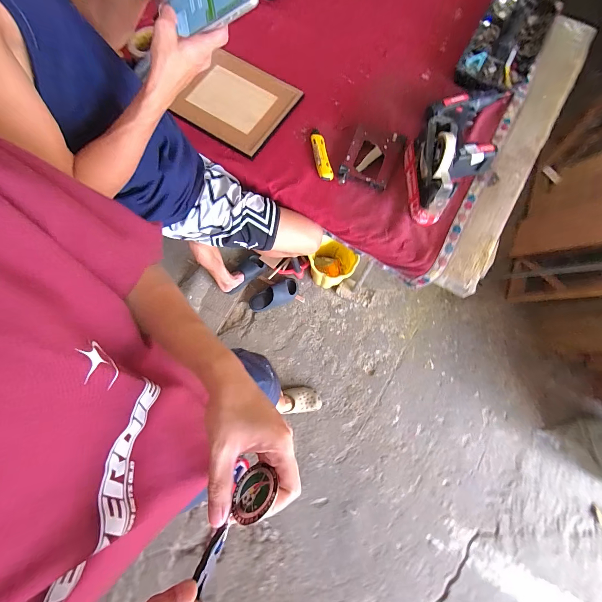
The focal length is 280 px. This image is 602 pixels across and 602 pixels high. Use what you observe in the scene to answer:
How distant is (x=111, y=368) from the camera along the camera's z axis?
23.8 centimetres

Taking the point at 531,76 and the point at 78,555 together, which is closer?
the point at 78,555

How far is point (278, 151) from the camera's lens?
725 millimetres

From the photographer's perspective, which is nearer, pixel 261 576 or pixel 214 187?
pixel 214 187

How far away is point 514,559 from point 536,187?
1.75m

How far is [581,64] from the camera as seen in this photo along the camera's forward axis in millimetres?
783

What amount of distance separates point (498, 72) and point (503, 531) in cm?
161.8

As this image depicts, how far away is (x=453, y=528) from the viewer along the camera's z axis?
1.16 m

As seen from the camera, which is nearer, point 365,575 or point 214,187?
point 214,187

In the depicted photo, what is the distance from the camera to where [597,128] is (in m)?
1.42

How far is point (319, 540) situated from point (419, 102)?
1602 mm

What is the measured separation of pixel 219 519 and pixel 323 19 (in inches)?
50.82

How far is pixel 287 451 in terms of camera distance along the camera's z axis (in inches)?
9.93

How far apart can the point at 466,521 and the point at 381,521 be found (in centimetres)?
34.8

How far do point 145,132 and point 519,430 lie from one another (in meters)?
1.63

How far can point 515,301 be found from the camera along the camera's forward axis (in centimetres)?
135.5

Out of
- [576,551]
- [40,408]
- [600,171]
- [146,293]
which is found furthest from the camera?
[600,171]

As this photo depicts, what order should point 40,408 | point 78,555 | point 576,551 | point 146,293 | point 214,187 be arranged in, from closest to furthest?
point 40,408, point 78,555, point 146,293, point 214,187, point 576,551

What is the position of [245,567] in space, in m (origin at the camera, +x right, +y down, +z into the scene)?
(-0.224, 1.081, 1.147)

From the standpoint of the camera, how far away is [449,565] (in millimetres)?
1128

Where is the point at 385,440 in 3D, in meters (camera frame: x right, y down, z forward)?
(0.371, 0.618, 1.251)

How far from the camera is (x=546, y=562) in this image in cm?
111.1

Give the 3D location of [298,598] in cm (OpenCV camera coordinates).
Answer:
(-0.8, 118.6, 112.9)
